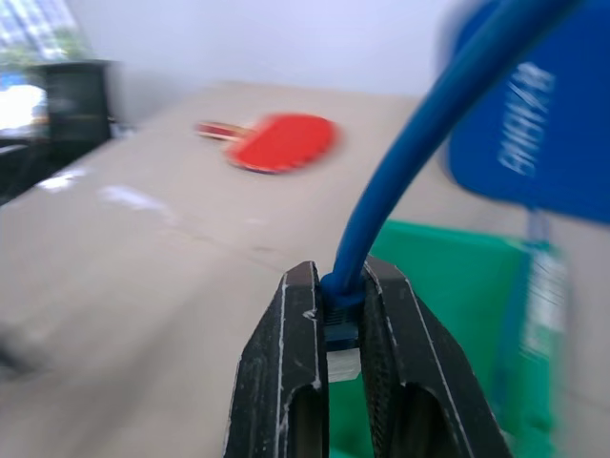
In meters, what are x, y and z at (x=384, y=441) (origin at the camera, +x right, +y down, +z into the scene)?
(0.015, 0.037, 0.064)

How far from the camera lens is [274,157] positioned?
529 millimetres

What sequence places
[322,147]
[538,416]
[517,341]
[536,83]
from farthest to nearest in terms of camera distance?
[322,147], [536,83], [517,341], [538,416]

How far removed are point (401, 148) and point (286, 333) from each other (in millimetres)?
38

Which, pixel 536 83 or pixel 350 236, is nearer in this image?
pixel 350 236

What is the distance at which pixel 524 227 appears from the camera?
34.6 cm

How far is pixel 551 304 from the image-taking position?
0.649 ft

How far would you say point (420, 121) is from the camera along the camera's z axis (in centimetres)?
6.1

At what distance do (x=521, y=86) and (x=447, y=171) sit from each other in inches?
4.83

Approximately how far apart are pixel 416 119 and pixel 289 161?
1.496 ft

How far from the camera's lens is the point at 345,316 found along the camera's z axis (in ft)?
0.27

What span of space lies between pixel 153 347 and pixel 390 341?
31.3 cm

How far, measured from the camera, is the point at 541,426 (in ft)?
0.55

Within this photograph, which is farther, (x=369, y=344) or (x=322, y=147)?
(x=322, y=147)

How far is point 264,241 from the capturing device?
40.5 centimetres

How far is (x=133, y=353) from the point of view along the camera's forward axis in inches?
12.92

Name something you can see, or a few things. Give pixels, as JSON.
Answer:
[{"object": "blue cable", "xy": [419, 133]}]

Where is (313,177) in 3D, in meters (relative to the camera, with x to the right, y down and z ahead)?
(0.017, -0.065, 0.483)
